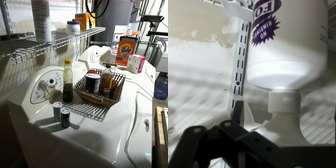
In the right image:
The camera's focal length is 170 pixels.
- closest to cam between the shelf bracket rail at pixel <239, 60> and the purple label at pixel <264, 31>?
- the purple label
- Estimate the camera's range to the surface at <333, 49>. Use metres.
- 0.489 m
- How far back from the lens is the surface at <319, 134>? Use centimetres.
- 47.3 cm
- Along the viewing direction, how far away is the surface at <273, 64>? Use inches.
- 5.6 in
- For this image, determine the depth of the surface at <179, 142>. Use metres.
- 0.098 m
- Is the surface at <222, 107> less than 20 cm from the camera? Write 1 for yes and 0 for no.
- 0
